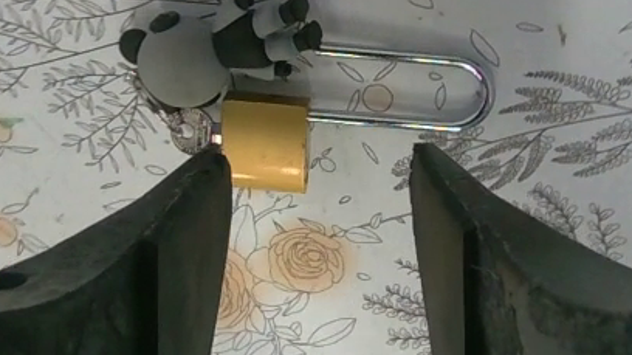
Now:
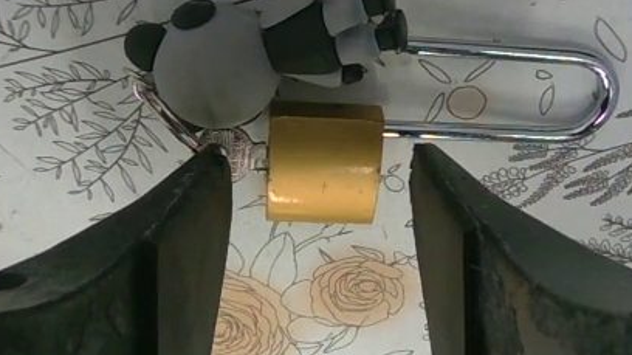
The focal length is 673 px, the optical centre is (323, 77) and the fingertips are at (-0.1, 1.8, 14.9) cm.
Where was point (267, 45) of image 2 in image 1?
[215, 46]
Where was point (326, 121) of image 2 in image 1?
[260, 105]
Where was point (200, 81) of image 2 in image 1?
[169, 71]
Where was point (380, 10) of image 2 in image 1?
[292, 18]
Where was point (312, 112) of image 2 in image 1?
[252, 99]
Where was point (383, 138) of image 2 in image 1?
[311, 122]
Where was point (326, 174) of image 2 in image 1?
[269, 152]
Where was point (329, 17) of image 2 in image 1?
[257, 24]
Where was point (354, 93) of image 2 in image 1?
[289, 87]
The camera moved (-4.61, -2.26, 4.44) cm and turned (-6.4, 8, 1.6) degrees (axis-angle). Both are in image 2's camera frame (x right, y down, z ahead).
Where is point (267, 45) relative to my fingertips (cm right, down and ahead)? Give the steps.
Match in image 1: (215, 46)
Lens distortion: small
Corrected for the turn = (215, 46) rotated by (6.4, -8, -1.6) degrees = (112, -28)
Parallax in x = 112 − 267 = -155 px
Pixels from centre = 112 − 323 = -211 px
Depth = (focal length × move right − pixels from centre × move ahead) / parallax = (673 × (-4.61) − (-211) × 4.44) / (-155) = (-3102.53 − (-936.84)) / (-155) = -2165.69 / (-155) = 14.0 cm
Right of the camera = (x − centre x) × depth / focal length = (267 − 323) × 14.0 / 673 = -1.2 cm
Down from the camera = (y − centre y) × depth / focal length = (45 − 77) × 14.0 / 673 = -0.7 cm
From the fingertips = (right, down, depth) − fingertips = (-1.2, -0.7, 14.0) − (-0.1, 1.8, 14.9) = (-1.1, -2.5, -0.9) cm
Between the fingers? no
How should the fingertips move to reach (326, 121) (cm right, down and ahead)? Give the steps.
Match in image 1: (260, 105)
Lens distortion: small
Corrected for the turn = (260, 105) rotated by (6.4, -8, -1.6) degrees = (163, 33)
Parallax in x = 163 − 326 = -163 px
Pixels from centre = 163 − 323 = -160 px
Depth = (focal length × move right − pixels from centre × move ahead) / parallax = (673 × (-4.61) − (-160) × 4.44) / (-163) = (-3102.53 − (-710.4)) / (-163) = -2392.13 / (-163) = 14.7 cm
Right of the camera = (x − centre x) × depth / focal length = (326 − 323) × 14.7 / 673 = 0.1 cm
Down from the camera = (y − centre y) × depth / focal length = (121 − 77) × 14.7 / 673 = 1.0 cm
From the fingertips = (right, down, depth) − fingertips = (0.1, 1.0, 14.7) − (-0.1, 1.8, 14.9) = (0.2, -0.8, -0.2) cm
Between the fingers? maybe
